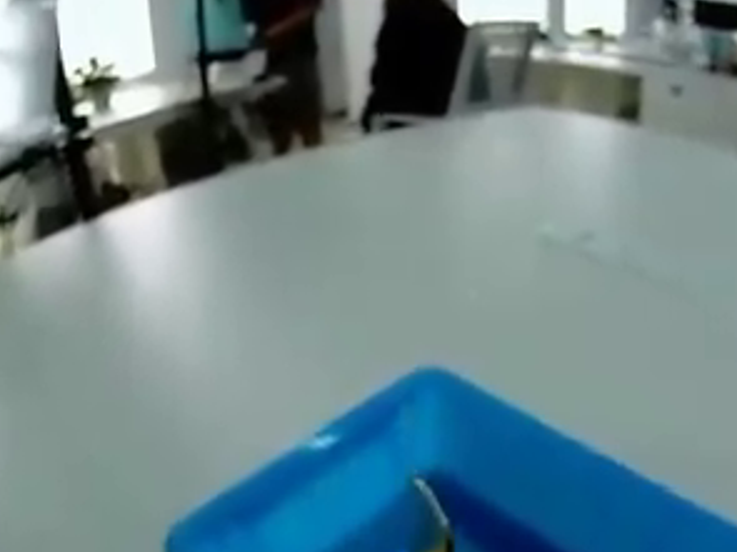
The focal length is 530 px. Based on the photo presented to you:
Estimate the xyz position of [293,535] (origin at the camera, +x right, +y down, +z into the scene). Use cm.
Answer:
(-2.9, 9.2, 17.2)

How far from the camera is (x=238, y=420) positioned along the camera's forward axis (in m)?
0.266

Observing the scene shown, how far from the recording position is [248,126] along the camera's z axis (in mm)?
2159

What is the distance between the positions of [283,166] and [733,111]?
2.124m

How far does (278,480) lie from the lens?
16.5 cm

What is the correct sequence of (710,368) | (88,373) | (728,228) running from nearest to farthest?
(710,368)
(88,373)
(728,228)

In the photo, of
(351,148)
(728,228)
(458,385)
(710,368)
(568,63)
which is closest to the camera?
(458,385)

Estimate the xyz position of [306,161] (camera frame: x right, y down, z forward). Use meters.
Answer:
(-0.088, -0.160, 0.724)

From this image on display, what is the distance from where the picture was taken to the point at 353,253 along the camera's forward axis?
0.438 m

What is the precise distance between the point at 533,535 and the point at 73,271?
0.480 meters

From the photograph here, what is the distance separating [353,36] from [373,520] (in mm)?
3927

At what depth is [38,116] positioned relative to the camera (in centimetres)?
58.9

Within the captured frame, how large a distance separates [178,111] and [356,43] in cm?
226.1

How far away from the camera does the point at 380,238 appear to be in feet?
1.516

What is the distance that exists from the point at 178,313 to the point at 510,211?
319mm

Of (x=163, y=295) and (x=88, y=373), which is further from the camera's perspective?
(x=163, y=295)

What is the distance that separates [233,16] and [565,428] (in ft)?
5.433

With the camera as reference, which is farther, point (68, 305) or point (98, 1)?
point (98, 1)

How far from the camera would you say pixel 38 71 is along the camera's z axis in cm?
57.0

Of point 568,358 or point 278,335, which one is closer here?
point 568,358

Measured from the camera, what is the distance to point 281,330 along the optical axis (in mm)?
340

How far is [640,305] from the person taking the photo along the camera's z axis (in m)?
0.331

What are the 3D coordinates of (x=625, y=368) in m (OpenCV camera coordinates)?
(0.146, 0.051, 0.274)
